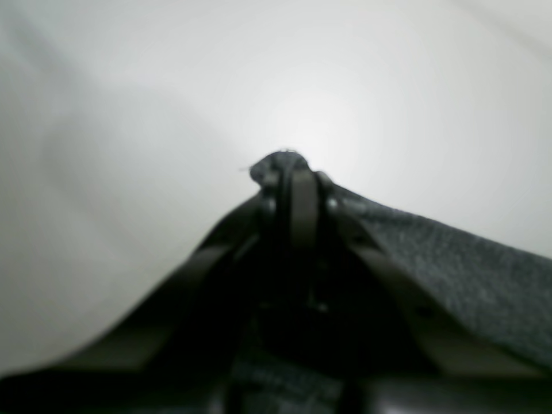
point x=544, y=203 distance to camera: 220 mm.
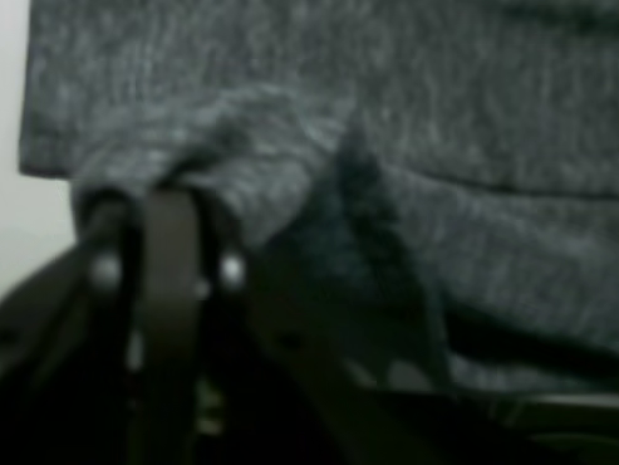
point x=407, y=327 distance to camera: 184 mm.
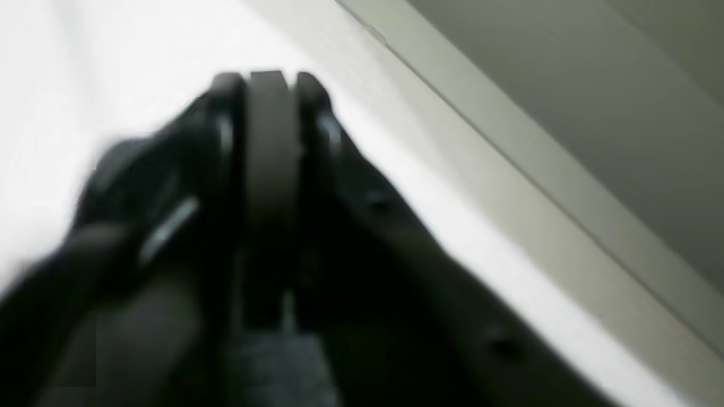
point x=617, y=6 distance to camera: 419 mm.
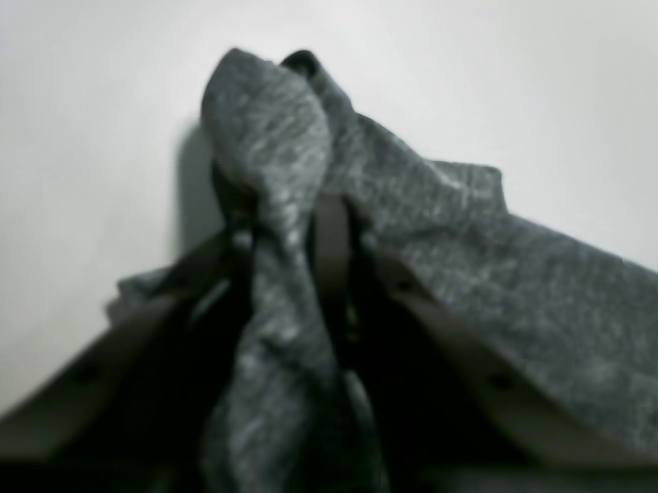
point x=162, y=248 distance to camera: 113 mm.
